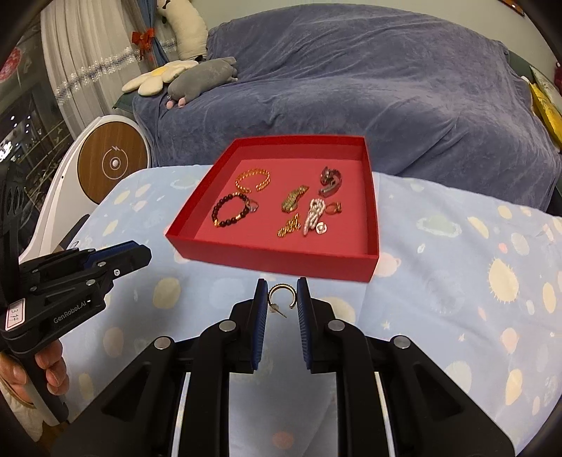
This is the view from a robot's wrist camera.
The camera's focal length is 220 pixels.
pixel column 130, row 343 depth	195 millimeters.
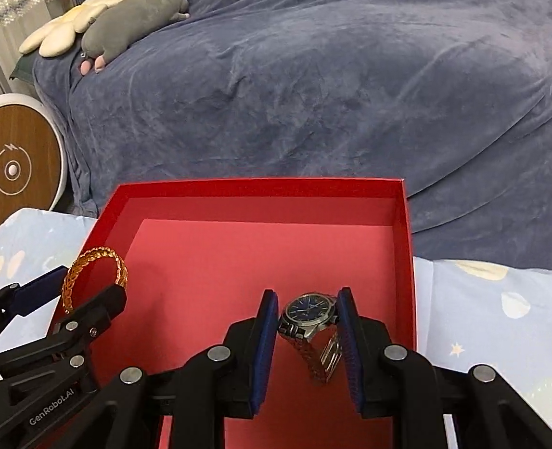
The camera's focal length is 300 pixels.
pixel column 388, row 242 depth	207 millimeters.
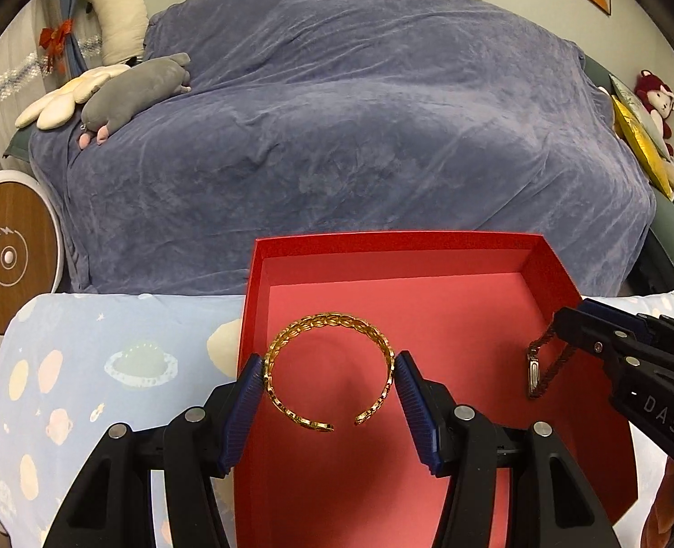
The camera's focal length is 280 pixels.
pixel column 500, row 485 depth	115 millimeters.
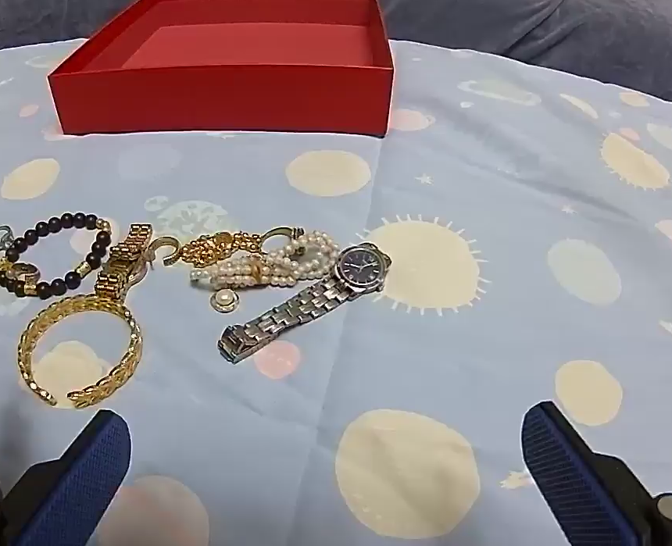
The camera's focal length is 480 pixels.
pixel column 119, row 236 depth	240 millimeters.
